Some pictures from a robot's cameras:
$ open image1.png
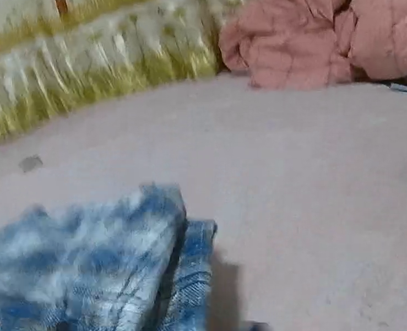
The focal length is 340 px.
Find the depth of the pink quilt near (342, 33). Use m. 0.784 metres.
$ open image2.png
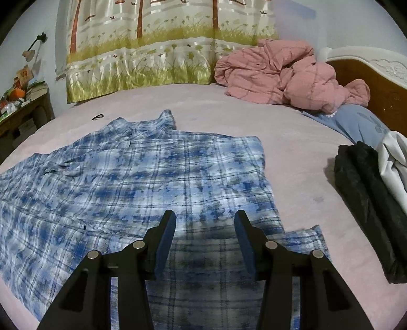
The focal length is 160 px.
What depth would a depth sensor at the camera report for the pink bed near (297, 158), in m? 0.298 metres.
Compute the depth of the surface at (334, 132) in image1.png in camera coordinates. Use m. 0.495 metres.
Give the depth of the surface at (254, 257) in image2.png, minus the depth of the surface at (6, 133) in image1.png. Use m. -1.100 metres.
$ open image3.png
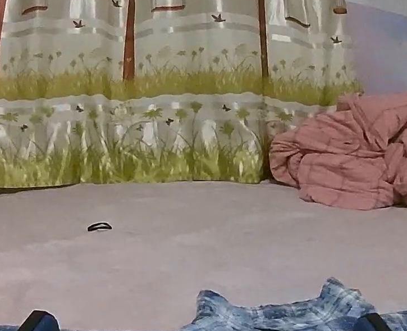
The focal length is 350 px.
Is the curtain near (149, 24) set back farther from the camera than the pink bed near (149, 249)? Yes.
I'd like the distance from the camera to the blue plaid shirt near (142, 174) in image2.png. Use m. 0.264 metres.
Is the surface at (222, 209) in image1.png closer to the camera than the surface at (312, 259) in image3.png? Yes.
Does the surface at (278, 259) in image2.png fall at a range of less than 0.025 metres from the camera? No.
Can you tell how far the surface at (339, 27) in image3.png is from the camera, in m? 1.322 metres.
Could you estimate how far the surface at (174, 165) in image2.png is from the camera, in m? 0.280 metres.
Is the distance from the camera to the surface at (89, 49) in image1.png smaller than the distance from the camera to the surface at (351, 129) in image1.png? No.
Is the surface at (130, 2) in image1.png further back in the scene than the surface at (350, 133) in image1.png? Yes.
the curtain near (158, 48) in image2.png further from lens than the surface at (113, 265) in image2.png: Yes.
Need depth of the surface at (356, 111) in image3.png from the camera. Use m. 1.078 metres.
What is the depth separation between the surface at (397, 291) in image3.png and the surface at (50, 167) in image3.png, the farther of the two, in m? 0.772 metres.
